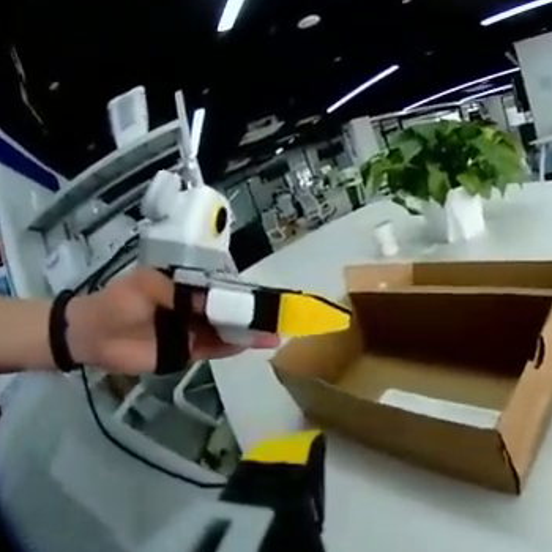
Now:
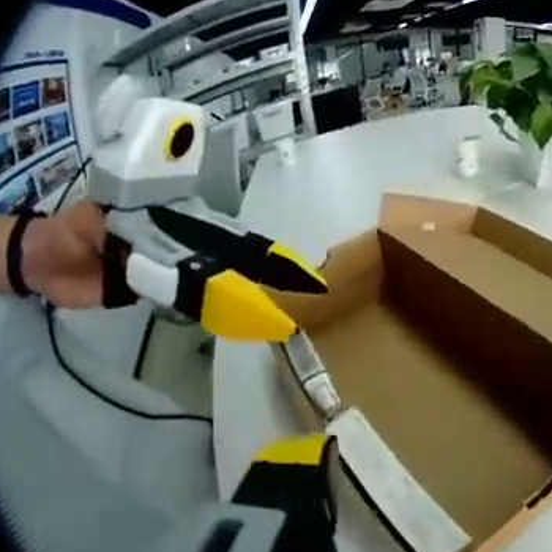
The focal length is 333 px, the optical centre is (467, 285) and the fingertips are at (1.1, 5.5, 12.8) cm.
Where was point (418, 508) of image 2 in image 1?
[457, 410]
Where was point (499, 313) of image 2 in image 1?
[458, 297]
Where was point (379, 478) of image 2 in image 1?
[422, 408]
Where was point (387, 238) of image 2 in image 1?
[359, 296]
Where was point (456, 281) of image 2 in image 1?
[422, 294]
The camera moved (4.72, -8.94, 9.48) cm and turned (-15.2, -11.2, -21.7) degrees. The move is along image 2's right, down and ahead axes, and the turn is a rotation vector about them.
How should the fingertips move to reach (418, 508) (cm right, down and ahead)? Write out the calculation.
In image 1: (457, 410)
Lens distortion: too large to triangulate
Depth by eye ~ 15.2 cm
Right of the camera ~ -2.7 cm
Down from the camera ~ 12.2 cm
Offset = (right, down, depth) - fingertips = (-2.7, 12.2, 15.2) - (1.1, 5.5, 12.8) = (-3.8, 6.7, 2.4) cm
Between the fingers? no
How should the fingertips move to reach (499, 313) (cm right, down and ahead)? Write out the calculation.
In image 1: (458, 297)
Lens distortion: small
Without the rotation = (458, 297) rotated by (15.2, 11.2, 21.7) degrees = (536, 217)
Disparity in y = 217 - 313 = -96 px
Pixels from centre = 217 - 285 = -68 px
Depth = (focal length * move down - pixels from centre * move ahead) / disparity = (333 * (-8.94) - (-68) * 9.48) / (-96) = (-2977.02 - (-644.64)) / (-96) = -2332.38 / (-96) = 24.3 cm
Right of the camera = (x - centre x) * depth / focal length = (499 - 467) * 24.3 / 333 = 2.3 cm
Down from the camera = (y - centre y) * depth / focal length = (313 - 285) * 24.3 / 333 = 2.0 cm
Offset = (right, down, depth) - fingertips = (2.3, 2.0, 24.3) - (1.1, 5.5, 12.8) = (1.2, -3.5, 11.5) cm
Between the fingers? no
